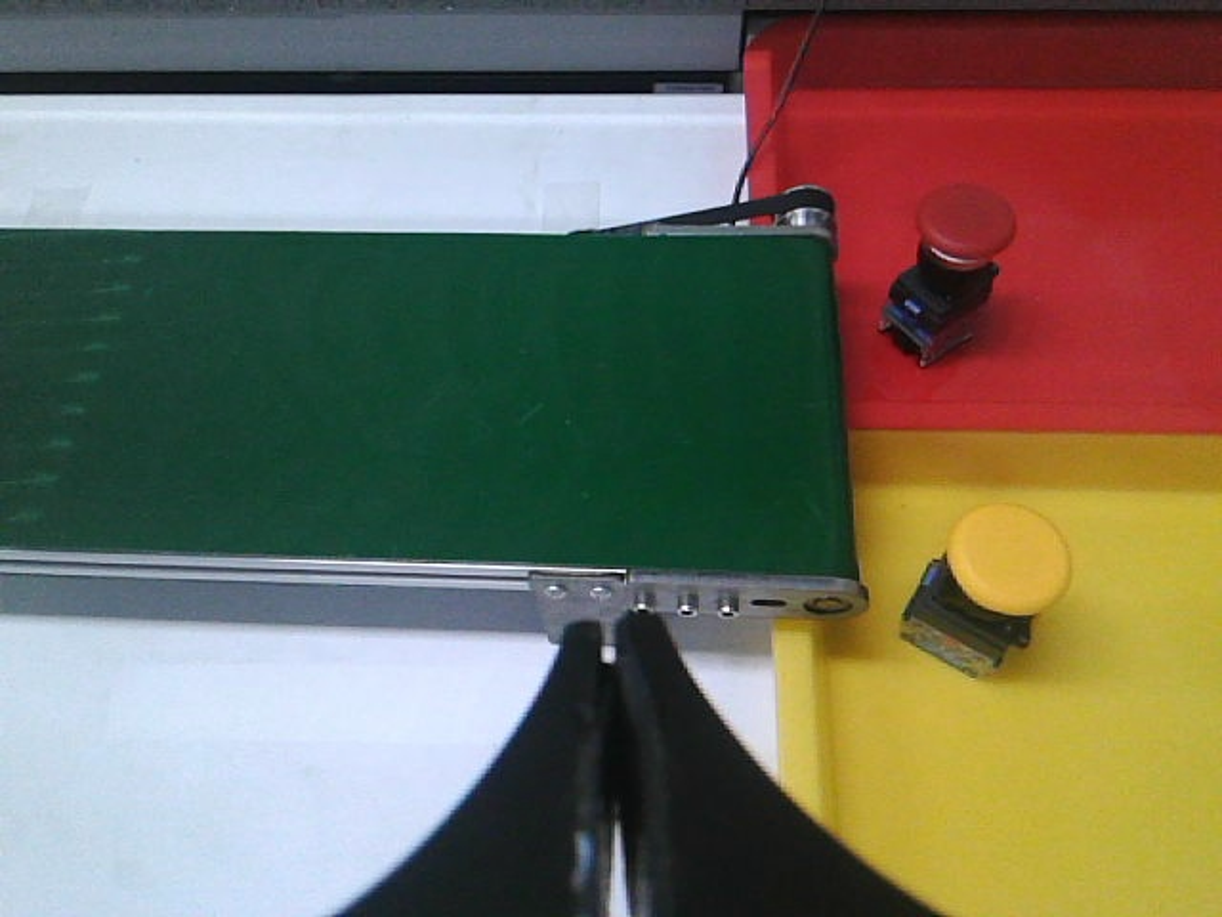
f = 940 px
Tell me how wide the yellow button near (x=1007, y=554) is.
Answer:
1.4 inches
What's the grasp width for the red button near (x=965, y=220)?
Answer:
1.4 inches
How far does the red tray near (x=1083, y=115) sit from the yellow tray near (x=1051, y=788)?
Answer:
13.9 inches
